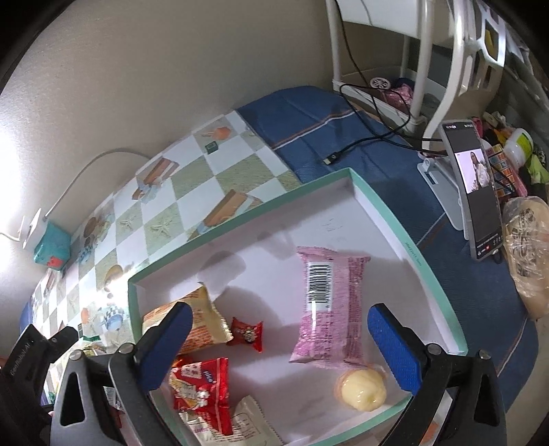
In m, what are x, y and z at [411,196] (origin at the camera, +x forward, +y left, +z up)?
(0.222, -0.167, 0.056)

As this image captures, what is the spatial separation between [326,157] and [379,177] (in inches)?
2.93

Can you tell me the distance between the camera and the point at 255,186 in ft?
0.852

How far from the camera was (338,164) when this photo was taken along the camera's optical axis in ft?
0.845

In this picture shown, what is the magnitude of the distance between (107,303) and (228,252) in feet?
0.717

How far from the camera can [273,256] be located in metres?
0.218

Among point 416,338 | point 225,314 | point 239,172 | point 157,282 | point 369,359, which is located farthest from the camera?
point 239,172

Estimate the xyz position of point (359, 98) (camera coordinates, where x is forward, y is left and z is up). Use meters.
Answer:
(0.339, -0.168, 0.297)

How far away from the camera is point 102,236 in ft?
0.952

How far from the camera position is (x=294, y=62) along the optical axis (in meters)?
0.329

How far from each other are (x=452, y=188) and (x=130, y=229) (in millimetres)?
484

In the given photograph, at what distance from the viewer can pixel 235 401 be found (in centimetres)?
15.9

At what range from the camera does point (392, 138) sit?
0.265m

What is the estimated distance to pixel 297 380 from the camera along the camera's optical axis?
162 mm

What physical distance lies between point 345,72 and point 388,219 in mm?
413

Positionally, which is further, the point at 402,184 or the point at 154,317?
the point at 402,184

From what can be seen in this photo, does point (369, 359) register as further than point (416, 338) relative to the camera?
Yes
